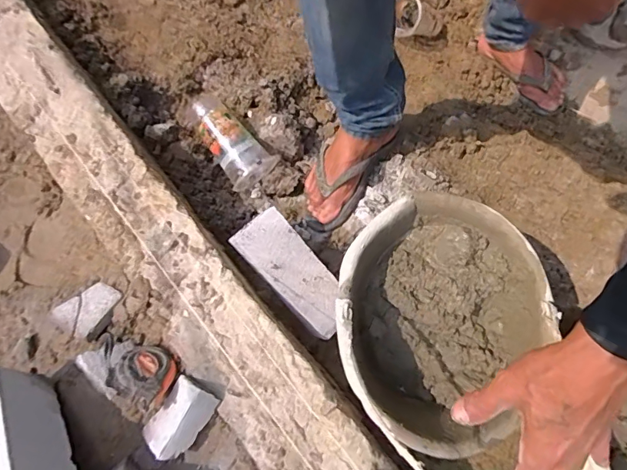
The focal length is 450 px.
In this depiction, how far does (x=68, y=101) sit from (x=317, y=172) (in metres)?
0.380

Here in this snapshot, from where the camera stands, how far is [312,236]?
0.730 metres

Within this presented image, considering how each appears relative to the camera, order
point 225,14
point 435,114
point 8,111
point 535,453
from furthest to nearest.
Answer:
1. point 225,14
2. point 435,114
3. point 8,111
4. point 535,453

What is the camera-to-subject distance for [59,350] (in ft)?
2.089

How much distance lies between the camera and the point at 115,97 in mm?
777

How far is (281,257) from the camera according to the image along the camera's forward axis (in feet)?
2.075

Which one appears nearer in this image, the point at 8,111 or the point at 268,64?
the point at 8,111

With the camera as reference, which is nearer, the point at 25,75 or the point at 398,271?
the point at 398,271

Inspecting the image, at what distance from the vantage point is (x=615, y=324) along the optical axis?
0.267 m

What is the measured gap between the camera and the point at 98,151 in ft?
2.264

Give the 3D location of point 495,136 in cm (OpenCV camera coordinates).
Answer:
(33.4, -18.0, 78.9)

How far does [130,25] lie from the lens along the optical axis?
0.897 m

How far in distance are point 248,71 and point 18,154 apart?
0.386m

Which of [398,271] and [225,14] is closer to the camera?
[398,271]

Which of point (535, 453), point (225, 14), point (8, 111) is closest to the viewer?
point (535, 453)

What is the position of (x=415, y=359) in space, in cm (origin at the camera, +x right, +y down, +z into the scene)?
(14.4, 17.1, 61.7)

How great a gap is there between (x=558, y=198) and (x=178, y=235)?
0.637 meters

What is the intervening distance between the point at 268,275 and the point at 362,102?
28.2 centimetres

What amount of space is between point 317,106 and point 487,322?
0.504m

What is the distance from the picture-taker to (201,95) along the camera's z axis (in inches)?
32.92

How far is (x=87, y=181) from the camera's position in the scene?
0.678 m

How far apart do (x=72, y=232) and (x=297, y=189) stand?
1.094 feet

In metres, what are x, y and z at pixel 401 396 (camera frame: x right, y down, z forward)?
(0.117, 0.208, 0.585)
